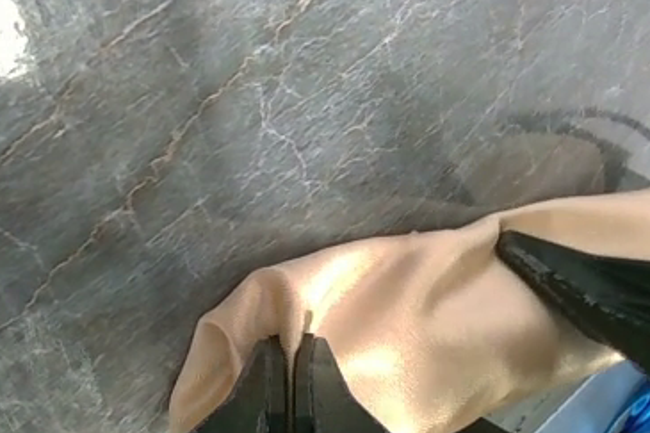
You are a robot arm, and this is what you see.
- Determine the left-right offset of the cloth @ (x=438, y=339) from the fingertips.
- 38 millimeters right
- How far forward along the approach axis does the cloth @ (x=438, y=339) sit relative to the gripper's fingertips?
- Roughly 20 millimeters
